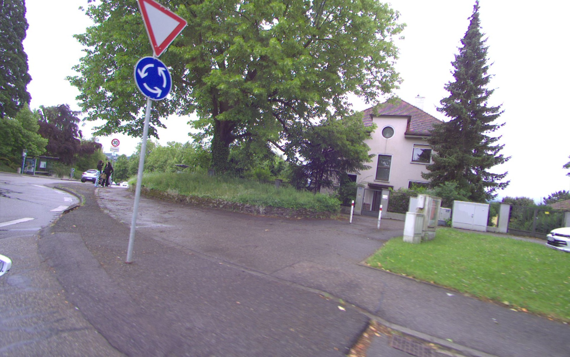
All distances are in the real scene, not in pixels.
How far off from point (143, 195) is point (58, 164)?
44.8 meters

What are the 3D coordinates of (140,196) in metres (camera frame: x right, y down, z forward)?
(-7.61, 0.49, 15.31)

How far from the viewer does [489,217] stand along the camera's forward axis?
17358 millimetres

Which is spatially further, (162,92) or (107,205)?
(107,205)

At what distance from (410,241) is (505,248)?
2.91 meters

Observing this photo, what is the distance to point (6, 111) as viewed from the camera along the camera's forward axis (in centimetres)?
4387

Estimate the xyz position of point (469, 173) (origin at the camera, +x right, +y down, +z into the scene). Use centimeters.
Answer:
(1184, -78, 1895)

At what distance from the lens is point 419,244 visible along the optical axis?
28.2 ft

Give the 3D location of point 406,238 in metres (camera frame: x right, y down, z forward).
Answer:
(3.69, 1.53, 8.97)

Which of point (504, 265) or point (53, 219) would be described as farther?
point (53, 219)

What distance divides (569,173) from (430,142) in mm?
8018

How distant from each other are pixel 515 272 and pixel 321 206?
7.26 m

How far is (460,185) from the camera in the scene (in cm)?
1738

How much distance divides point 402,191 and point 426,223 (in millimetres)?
11703

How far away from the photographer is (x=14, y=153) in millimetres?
39798

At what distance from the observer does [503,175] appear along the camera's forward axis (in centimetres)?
1864

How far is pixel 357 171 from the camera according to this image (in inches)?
847

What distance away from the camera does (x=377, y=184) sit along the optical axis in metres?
24.2

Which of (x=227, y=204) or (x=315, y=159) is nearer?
(x=227, y=204)

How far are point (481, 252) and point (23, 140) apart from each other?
51842 mm

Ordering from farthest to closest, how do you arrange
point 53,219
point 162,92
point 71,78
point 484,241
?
point 71,78 → point 484,241 → point 53,219 → point 162,92

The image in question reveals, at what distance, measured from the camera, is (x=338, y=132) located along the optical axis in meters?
18.6

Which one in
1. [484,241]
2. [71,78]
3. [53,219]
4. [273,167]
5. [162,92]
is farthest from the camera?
[273,167]
